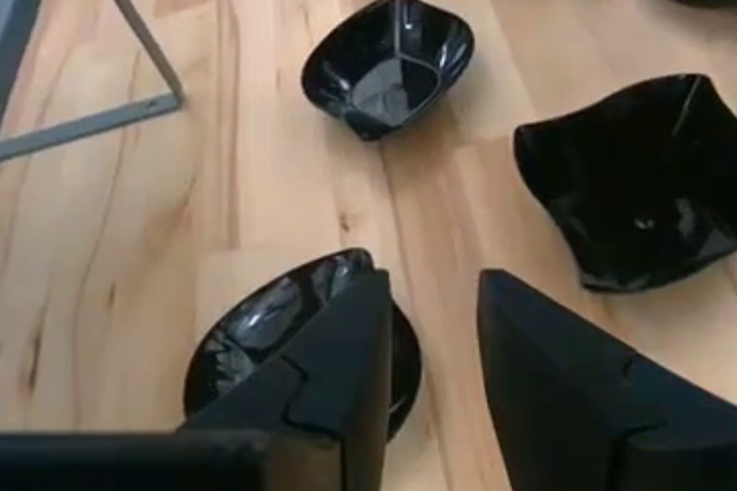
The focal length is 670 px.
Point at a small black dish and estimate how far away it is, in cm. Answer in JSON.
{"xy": [666, 191], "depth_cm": 27.9}
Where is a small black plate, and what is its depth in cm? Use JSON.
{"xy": [261, 324], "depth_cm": 25.4}
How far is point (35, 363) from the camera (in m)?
0.303
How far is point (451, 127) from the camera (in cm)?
33.4
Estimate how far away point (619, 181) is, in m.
0.286
